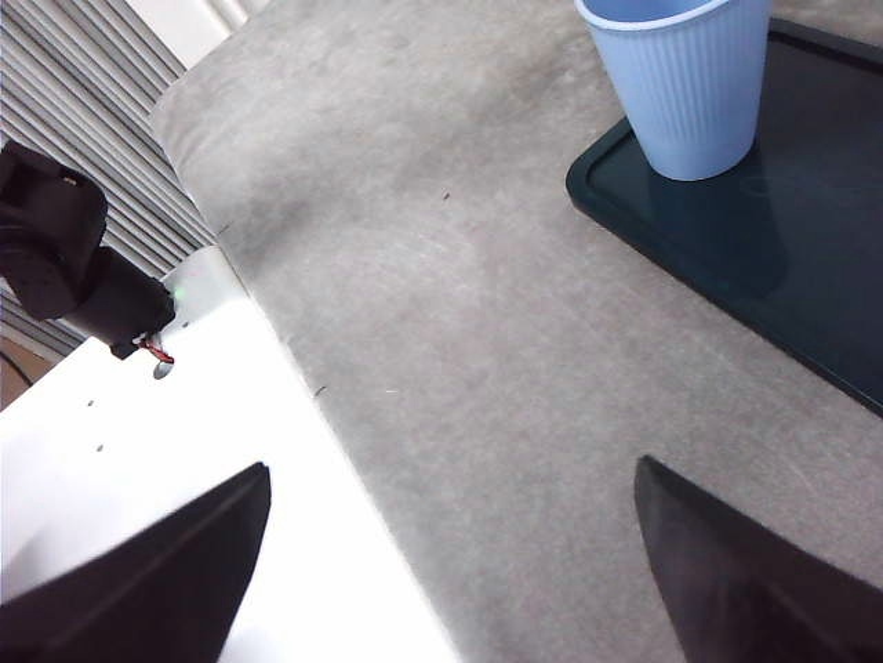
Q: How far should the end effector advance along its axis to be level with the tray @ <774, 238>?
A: 7.7 inches
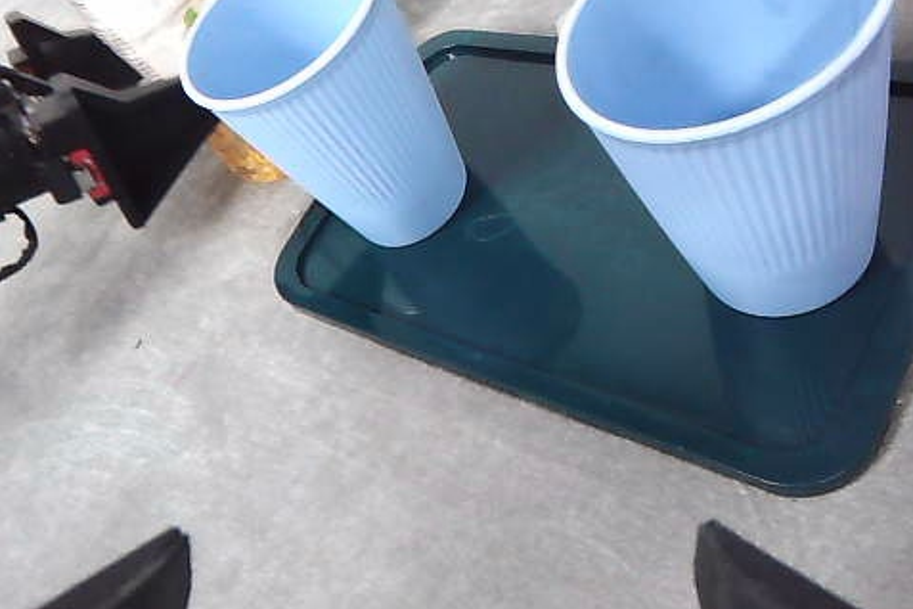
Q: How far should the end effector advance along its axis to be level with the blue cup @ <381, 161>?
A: 9.1 inches
